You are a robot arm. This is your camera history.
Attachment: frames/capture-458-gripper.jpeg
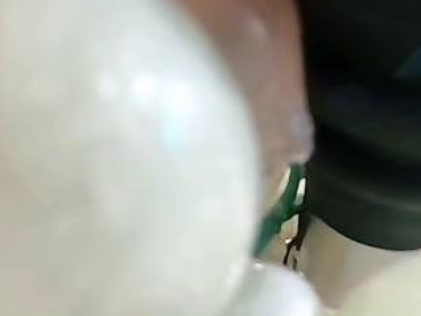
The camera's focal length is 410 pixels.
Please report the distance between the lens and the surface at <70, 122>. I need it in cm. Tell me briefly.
Close to 4.6 centimetres.
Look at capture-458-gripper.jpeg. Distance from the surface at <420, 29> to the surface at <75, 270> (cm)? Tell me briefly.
Estimated: 4.8 centimetres.
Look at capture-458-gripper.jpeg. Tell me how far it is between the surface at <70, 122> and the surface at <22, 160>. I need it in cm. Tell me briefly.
Estimated: 0.7 centimetres.
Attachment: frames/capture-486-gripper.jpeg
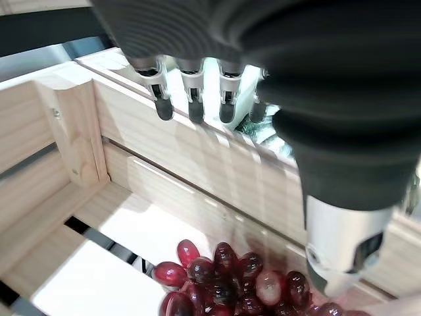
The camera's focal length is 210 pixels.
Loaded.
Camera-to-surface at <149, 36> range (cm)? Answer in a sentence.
Its depth is about 7.0 centimetres.
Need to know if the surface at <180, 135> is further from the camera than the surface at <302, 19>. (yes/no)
Yes
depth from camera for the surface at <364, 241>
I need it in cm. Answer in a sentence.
It's roughly 6.9 centimetres from the lens.
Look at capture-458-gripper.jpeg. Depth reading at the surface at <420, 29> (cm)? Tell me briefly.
5.0 centimetres from the camera.
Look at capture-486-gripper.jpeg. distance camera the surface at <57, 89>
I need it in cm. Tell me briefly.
Roughly 16.6 centimetres.
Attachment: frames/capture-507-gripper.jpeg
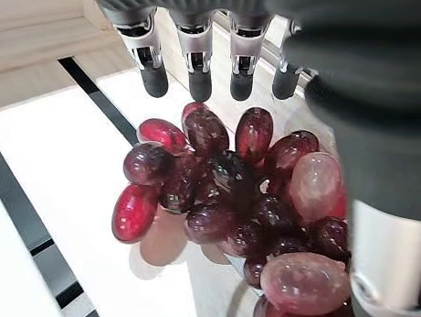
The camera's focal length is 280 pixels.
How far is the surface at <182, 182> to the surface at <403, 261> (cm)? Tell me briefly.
9.3 centimetres or so.
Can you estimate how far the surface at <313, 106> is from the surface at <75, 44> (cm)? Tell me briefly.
22.5 centimetres or so.
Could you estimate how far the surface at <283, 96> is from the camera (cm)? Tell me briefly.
Close to 16.2 centimetres.
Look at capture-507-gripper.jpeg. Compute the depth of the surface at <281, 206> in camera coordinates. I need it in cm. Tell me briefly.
Depth: 13.3 centimetres.
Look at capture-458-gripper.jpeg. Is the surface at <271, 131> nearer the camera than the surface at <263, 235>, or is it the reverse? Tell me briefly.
Closer: the surface at <271, 131>
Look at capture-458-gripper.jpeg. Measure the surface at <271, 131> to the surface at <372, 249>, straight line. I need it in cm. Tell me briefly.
Somewhere around 3.0 centimetres.
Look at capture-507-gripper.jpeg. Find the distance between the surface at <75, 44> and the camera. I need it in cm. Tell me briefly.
23.0 centimetres or so.
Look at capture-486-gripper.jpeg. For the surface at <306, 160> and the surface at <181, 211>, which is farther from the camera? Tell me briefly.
Probably the surface at <181, 211>.
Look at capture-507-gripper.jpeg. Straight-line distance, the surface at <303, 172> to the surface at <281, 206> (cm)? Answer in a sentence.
It comes to 2.0 centimetres.
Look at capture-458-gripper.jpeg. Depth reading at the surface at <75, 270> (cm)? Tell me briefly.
Estimated at 4.7 centimetres.
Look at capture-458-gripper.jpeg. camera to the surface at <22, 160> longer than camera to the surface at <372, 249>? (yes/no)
No
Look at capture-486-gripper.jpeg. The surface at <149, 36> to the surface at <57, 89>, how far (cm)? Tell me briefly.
~14.4 centimetres
